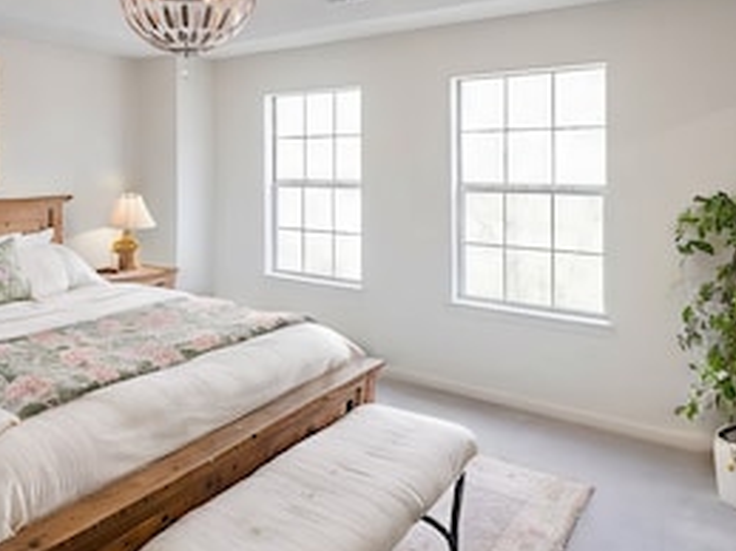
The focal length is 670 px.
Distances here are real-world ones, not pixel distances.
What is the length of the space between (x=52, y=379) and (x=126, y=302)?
48.5 inches

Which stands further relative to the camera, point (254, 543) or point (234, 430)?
point (234, 430)

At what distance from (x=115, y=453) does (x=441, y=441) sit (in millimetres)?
1130

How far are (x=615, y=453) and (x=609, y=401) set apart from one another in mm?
368

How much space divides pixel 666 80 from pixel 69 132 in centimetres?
373

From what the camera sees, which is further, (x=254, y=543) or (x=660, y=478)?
(x=660, y=478)

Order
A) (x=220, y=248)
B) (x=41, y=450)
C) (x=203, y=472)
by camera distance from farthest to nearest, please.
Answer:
(x=220, y=248)
(x=203, y=472)
(x=41, y=450)

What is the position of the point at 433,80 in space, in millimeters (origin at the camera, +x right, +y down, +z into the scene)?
(372, -1281, 4426)

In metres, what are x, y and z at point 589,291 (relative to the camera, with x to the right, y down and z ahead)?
(1.18, 0.04, 4.35)

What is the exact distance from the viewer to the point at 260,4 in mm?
3759

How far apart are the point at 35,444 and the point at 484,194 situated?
3286 millimetres

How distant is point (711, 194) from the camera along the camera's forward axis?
3.88m

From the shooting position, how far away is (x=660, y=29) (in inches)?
151

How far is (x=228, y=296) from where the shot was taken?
5514 millimetres

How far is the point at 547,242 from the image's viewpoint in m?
4.42

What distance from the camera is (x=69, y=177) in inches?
179

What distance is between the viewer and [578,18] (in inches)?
157

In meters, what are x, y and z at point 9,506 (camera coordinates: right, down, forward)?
(-0.94, 0.60, 1.70)

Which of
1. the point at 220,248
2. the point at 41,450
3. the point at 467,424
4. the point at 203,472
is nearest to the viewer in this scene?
the point at 41,450

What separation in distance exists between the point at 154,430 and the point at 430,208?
109 inches

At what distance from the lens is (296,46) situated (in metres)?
4.76

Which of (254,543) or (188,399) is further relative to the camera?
(188,399)

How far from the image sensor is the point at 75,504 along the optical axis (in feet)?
6.12
